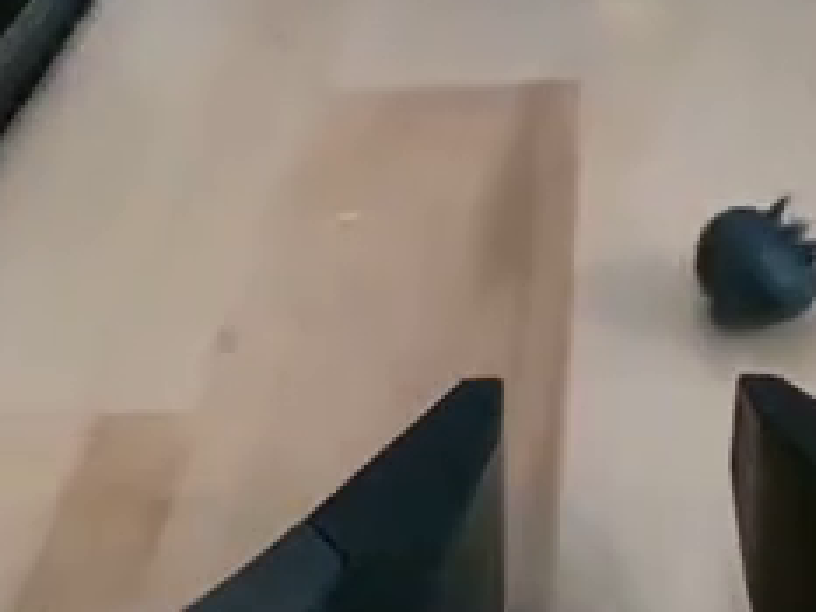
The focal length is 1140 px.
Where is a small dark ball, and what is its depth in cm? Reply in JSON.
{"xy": [758, 264], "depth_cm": 13.6}
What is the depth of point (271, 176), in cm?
17.2
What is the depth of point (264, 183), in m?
0.171
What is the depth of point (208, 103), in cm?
18.9
